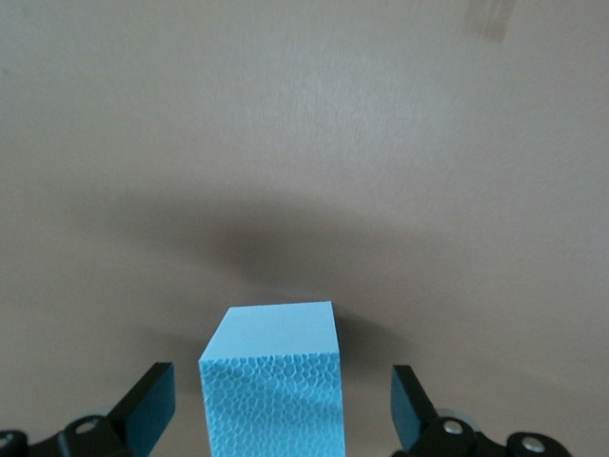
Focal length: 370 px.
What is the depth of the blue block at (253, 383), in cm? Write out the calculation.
Real size ≈ 5.4 cm
Edge pixels: (203, 386), (340, 378)
Apparent size = √((340 − 203)² + (386 − 378)²) = 137 px
Distance = focal length × real size ÷ apparent size = 370 × 5.4 ÷ 137 = 14.6 cm
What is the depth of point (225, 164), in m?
0.192
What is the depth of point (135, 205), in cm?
19.6
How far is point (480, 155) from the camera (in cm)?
19.1
